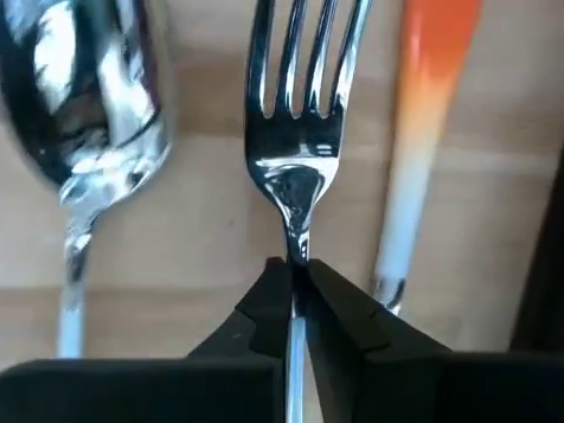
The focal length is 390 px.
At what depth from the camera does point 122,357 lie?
0.398 feet

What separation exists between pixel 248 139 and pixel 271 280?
0.116 feet

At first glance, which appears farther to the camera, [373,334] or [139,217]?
[139,217]

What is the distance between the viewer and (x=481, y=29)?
110 millimetres

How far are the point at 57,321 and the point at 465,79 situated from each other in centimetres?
14.1

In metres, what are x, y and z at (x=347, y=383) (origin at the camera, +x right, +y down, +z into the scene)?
(0.011, 0.029, 0.065)

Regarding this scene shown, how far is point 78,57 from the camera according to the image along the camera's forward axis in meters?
0.083

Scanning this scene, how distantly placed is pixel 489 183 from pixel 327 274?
0.067 meters

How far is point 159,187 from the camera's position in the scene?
0.352 feet

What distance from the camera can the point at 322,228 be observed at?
0.120 meters

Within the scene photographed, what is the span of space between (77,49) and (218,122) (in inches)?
1.48

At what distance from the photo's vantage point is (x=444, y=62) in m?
0.108

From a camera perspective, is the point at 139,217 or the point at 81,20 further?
the point at 139,217

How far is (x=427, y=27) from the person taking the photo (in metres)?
0.104

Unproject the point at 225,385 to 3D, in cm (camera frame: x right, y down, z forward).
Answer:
(-0.5, 1.6, 3.5)

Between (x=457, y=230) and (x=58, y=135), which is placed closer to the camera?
(x=58, y=135)

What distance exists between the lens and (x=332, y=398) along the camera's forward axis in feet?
0.243

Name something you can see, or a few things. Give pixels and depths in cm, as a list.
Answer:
- fork (294, 139): 9.8 cm
- spoon (79, 110): 8.7 cm
